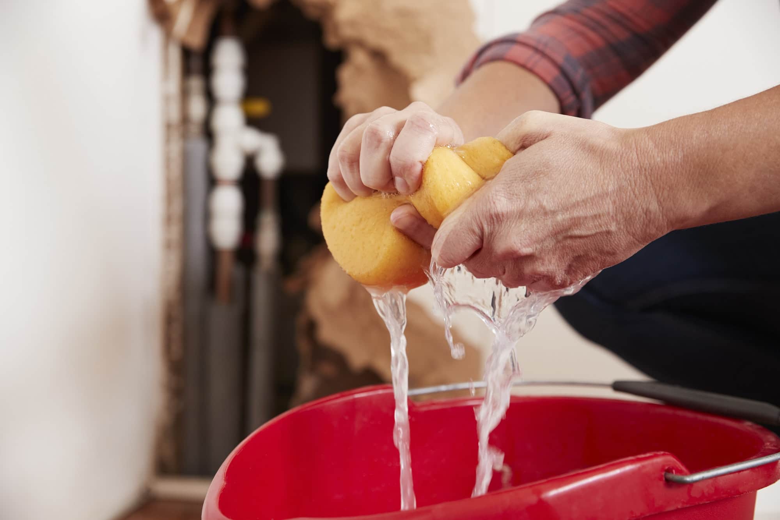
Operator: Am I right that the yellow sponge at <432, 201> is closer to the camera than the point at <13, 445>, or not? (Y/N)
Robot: Y
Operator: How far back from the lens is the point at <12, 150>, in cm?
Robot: 70.8 centimeters
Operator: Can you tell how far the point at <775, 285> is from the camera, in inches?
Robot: 27.4 inches
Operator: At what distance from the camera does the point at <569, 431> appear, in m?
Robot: 0.608 meters
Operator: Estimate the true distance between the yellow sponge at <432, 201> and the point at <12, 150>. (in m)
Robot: 0.380 meters
